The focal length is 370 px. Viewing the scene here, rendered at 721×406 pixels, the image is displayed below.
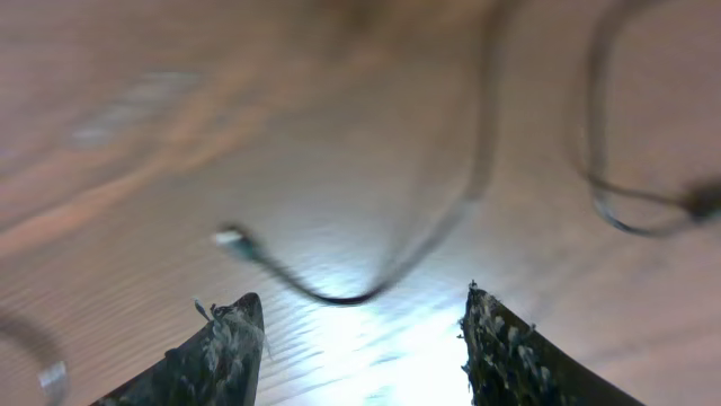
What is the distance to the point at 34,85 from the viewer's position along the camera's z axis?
0.654 ft

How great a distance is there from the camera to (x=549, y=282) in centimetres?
21.7

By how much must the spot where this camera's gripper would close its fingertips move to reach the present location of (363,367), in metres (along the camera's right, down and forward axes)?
(0.004, 0.071, 0.138)

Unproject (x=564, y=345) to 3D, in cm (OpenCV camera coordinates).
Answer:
(12.9, 9.0, 22.6)

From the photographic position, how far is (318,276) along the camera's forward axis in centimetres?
22.0

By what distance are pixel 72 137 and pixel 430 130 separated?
0.661 feet

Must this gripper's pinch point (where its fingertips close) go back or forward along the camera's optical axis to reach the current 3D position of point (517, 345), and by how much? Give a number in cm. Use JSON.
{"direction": "back", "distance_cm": 2.1}

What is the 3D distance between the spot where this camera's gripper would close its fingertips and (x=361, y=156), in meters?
0.124

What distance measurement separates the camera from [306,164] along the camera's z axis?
0.205 meters

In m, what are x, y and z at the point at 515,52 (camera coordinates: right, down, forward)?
(0.082, -0.077, 0.189)

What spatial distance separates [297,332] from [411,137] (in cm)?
13.8

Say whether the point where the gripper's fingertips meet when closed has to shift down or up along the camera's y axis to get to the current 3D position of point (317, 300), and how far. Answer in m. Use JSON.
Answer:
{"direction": "down", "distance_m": 0.026}

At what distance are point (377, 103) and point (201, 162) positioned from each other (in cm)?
10.5

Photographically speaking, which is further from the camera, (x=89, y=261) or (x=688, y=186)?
(x=89, y=261)

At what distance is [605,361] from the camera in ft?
0.745

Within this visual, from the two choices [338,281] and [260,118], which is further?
[338,281]

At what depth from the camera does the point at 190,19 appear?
0.622 feet

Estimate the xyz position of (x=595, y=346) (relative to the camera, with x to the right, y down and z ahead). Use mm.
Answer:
(148, 90, 225)

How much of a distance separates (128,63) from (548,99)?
0.740ft

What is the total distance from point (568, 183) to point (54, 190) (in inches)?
11.65

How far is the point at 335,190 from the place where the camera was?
20.8cm

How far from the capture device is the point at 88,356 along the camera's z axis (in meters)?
0.238

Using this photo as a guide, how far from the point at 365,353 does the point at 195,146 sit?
161mm

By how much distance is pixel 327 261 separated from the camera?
0.713 feet

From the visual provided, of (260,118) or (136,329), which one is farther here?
(136,329)
